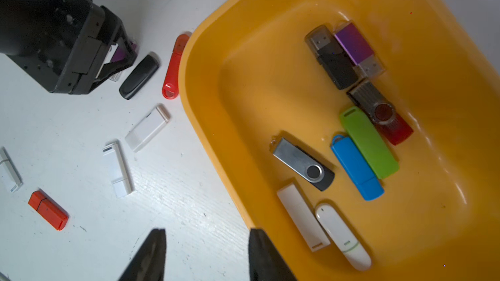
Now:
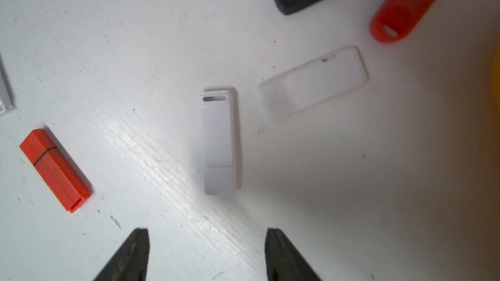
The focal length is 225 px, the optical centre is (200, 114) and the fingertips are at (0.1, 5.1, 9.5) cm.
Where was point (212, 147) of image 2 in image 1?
[112, 173]
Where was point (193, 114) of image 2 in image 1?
[101, 159]
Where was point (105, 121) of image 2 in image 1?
[66, 176]
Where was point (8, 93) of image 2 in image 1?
[18, 177]
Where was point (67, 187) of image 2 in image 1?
[54, 217]
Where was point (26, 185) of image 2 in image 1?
[36, 224]
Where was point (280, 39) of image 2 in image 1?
[131, 110]
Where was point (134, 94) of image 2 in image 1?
[76, 158]
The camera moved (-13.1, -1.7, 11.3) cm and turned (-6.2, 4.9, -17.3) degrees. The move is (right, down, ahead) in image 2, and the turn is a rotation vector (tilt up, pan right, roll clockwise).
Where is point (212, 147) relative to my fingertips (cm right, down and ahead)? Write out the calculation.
Same point in image 1: (112, 173)
Lens distortion: small
Corrected for the turn = (112, 173) rotated by (6.2, -4.9, 17.3) degrees = (80, 118)
Shift in x = 80 − 212 = -132 px
Pixels from centre = 80 − 200 = -120 px
Depth = (focal length × move right − pixels from centre × move ahead) / shift = (225 × (-13.1) − (-120) × 11.3) / (-132) = (-2947.5 − (-1356)) / (-132) = -1591.5 / (-132) = 12.1 cm
Right of the camera = (x − centre x) × depth / focal length = (212 − 200) × 12.1 / 225 = 0.6 cm
Down from the camera = (y − centre y) × depth / focal length = (147 − 114) × 12.1 / 225 = 1.8 cm
Offset = (right, down, depth) − fingertips = (0.6, 1.8, 12.1) − (0.1, 5.1, 9.5) = (0.5, -3.3, 2.6) cm
Between the fingers? no
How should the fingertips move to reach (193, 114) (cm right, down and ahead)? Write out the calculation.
Same point in image 1: (101, 159)
Lens distortion: small
Corrected for the turn = (101, 159) rotated by (6.2, -4.9, 17.3) degrees = (73, 101)
Shift in x = 73 − 193 = -120 px
Pixels from centre = 73 − 200 = -127 px
Depth = (focal length × move right − pixels from centre × move ahead) / shift = (225 × (-13.1) − (-127) × 11.3) / (-120) = (-2947.5 − (-1435.1)) / (-120) = -1512.4 / (-120) = 12.6 cm
Right of the camera = (x − centre x) × depth / focal length = (193 − 200) × 12.6 / 225 = -0.4 cm
Down from the camera = (y − centre y) × depth / focal length = (114 − 114) × 12.6 / 225 = 0.0 cm
Offset = (right, down, depth) − fingertips = (-0.4, 0.0, 12.6) − (0.1, 5.1, 9.5) = (-0.5, -5.1, 3.1) cm
Between the fingers? no
